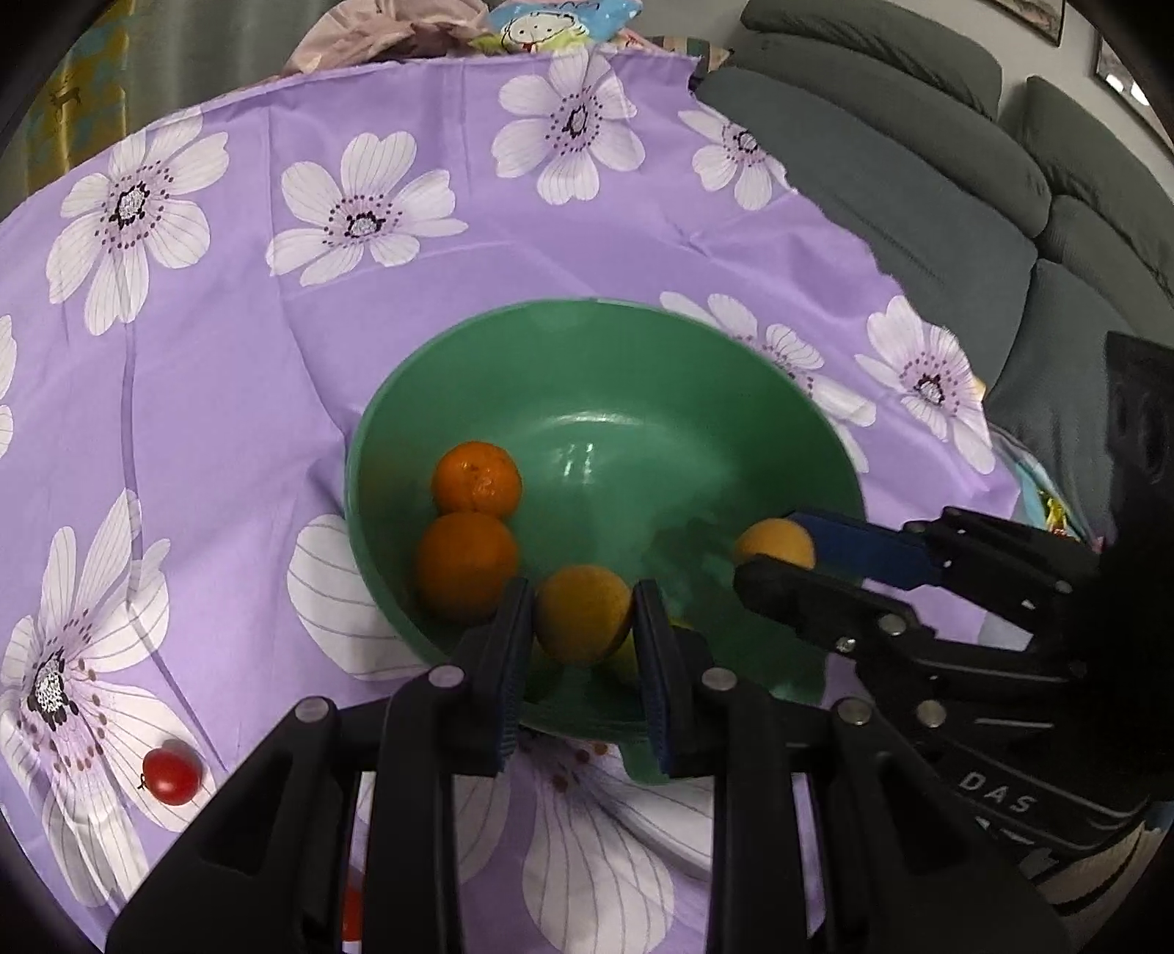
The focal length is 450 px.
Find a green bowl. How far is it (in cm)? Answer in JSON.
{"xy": [660, 352], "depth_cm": 24.1}
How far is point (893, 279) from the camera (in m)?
0.453
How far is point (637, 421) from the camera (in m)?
0.265
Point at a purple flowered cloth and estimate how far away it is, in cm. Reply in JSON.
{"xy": [219, 382], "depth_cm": 24.3}
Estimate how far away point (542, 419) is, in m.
0.251
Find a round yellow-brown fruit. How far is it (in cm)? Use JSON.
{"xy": [582, 613], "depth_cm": 10.8}
